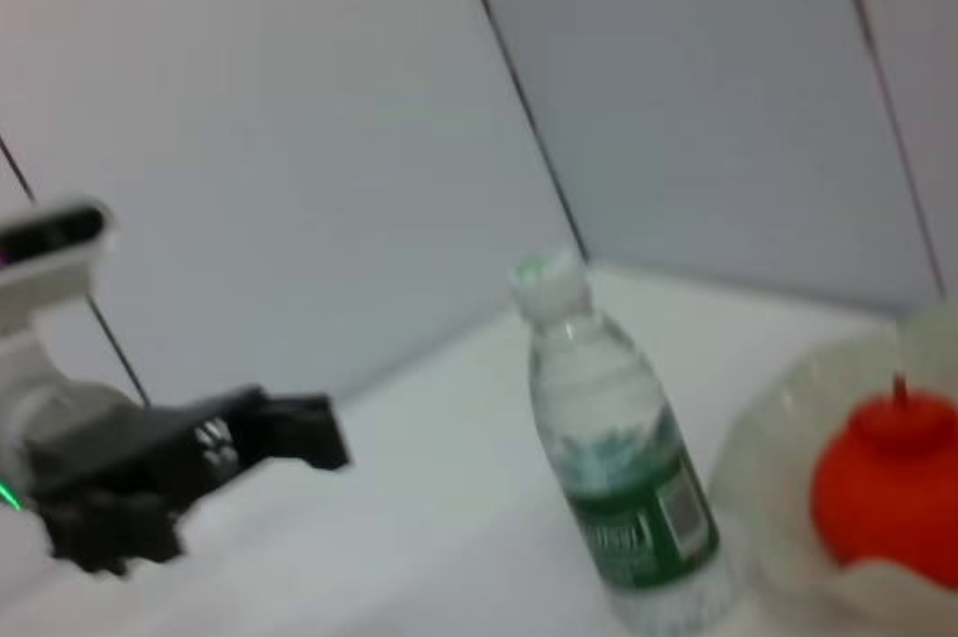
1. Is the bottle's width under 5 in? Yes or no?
yes
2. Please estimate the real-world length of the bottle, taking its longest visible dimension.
Taking its longest dimension, the bottle measures about 7 in.
